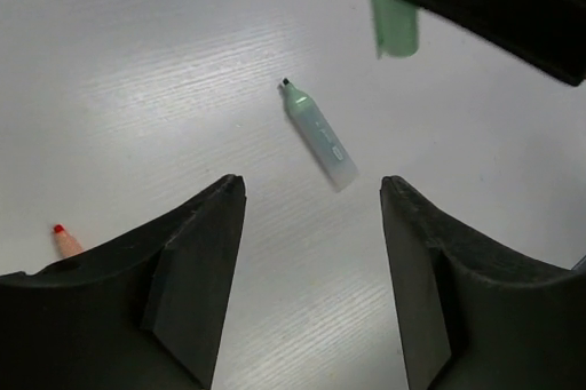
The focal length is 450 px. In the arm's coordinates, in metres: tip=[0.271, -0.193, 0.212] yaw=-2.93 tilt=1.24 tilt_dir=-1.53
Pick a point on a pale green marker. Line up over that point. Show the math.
Pale green marker: pixel (318, 136)
Going straight down, the gripper lands at: (195, 233)
Offset right in the picture ≈ 0.092 m
Offset up in the picture ≈ 0.081 m
Picture right, in the arm's axes = (cos(yaw), sin(yaw)) = (cos(-2.93), sin(-2.93)) = (-0.978, -0.210)
Picture up, in the arm's axes = (-sin(yaw), cos(yaw)) = (0.210, -0.978)
Move = offset right · picture right + offset up · picture up = 0.092 · (-0.978, -0.210) + 0.081 · (0.210, -0.978) = (-0.073, -0.099) m
Goal = tip + move = (0.271, -0.193) + (-0.073, -0.099) = (0.198, -0.292) m
Distance to move = √((-0.073)² + (-0.099)²) = 0.123 m
Already lined up (within 0.02 m)? 0.123 ≥ 0.02, so no
